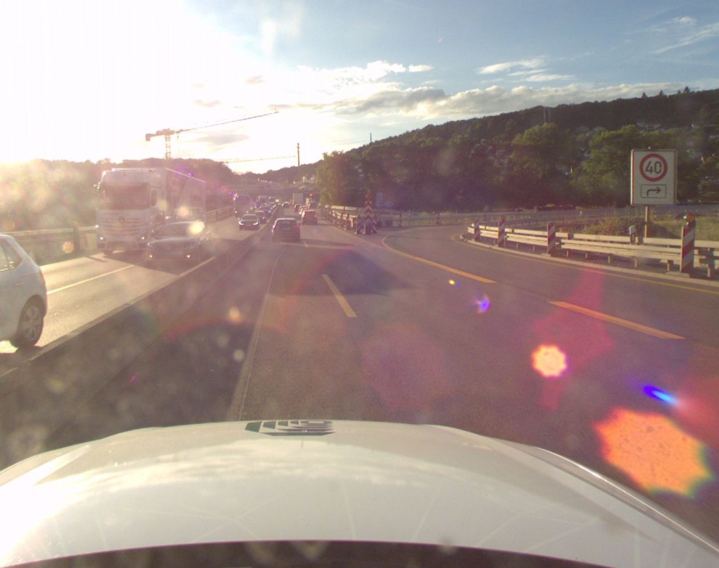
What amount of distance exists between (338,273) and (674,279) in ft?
26.5

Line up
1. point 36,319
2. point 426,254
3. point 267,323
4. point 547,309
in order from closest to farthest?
point 36,319 < point 267,323 < point 547,309 < point 426,254

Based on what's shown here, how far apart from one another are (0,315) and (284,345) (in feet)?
10.6

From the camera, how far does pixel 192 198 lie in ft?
104

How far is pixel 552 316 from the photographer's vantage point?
8.87 m

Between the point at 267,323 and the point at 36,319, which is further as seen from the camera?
the point at 267,323

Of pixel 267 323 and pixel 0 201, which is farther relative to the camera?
pixel 0 201

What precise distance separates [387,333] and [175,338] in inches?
111

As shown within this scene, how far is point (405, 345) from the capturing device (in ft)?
21.6

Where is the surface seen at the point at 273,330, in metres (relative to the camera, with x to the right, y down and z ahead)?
(-1.23, 0.63, 7.42)

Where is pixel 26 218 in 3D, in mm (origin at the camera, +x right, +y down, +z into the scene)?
(-22379, -4213, 32595)

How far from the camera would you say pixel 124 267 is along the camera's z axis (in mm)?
16349

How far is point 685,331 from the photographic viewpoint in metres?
7.78

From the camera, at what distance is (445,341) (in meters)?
6.96

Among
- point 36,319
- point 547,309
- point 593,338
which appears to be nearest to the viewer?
point 36,319

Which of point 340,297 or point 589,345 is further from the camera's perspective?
point 340,297

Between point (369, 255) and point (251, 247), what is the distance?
6.30 meters

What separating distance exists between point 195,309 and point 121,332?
362 cm

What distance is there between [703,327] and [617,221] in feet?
67.8

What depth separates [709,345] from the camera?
6.98 meters

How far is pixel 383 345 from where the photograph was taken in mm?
6674

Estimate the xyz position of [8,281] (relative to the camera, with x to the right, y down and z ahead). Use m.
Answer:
(-4.01, 0.00, 5.59)

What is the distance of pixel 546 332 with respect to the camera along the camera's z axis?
25.0 feet
